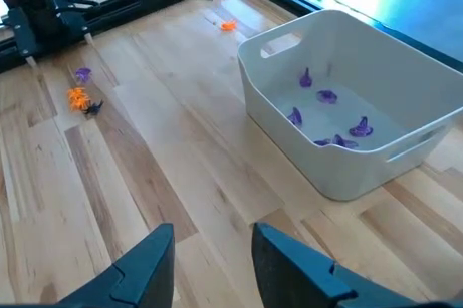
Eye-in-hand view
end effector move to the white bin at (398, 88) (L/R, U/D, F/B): Right 21.0 centimetres, up 2.7 centimetres, forward 25.5 centimetres
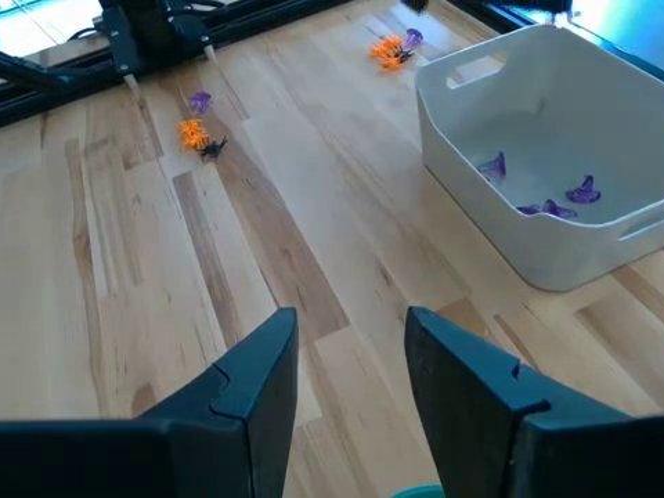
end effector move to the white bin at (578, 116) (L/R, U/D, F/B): Right 21.1 centimetres, up 2.8 centimetres, forward 29.6 centimetres
